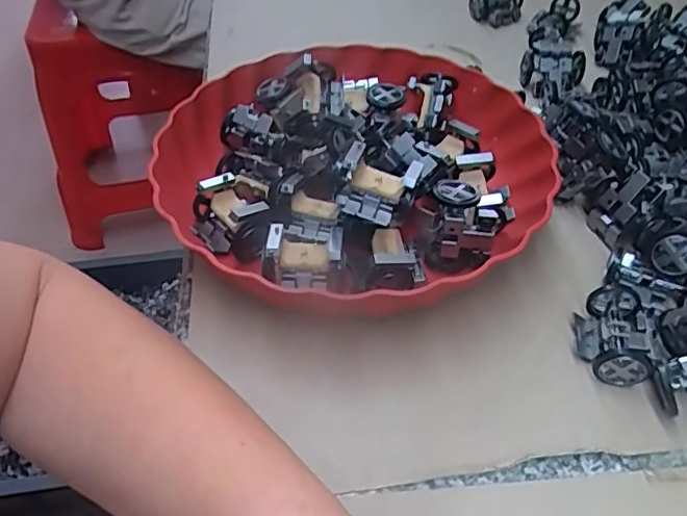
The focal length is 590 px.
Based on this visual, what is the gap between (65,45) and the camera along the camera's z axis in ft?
4.192

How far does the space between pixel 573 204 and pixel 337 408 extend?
0.731 ft

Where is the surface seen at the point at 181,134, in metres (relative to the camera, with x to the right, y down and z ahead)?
(-0.120, -0.092, 0.441)

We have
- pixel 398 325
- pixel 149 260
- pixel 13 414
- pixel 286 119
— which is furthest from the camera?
pixel 149 260

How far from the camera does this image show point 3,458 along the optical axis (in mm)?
899

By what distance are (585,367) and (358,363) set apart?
12.2 centimetres

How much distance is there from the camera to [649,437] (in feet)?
0.962

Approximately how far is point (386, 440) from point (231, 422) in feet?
0.279

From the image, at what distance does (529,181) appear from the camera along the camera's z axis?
381 millimetres

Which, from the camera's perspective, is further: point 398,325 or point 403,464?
point 398,325

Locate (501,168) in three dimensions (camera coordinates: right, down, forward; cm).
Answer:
(10.8, -6.2, 40.9)

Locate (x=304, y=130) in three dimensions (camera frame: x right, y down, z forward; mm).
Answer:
(-27, -88, 408)

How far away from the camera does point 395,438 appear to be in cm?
29.1

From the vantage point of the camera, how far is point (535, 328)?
337 millimetres

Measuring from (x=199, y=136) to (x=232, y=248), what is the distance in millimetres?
144

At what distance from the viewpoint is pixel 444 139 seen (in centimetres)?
42.2

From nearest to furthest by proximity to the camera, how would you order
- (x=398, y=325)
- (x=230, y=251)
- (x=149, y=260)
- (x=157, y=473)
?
1. (x=157, y=473)
2. (x=398, y=325)
3. (x=230, y=251)
4. (x=149, y=260)

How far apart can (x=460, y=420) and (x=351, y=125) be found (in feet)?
0.665

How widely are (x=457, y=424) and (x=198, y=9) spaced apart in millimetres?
966

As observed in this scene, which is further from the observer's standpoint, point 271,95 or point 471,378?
point 271,95

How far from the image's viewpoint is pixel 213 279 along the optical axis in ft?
1.181

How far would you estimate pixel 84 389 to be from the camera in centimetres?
24.8

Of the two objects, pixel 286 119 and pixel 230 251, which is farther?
pixel 286 119
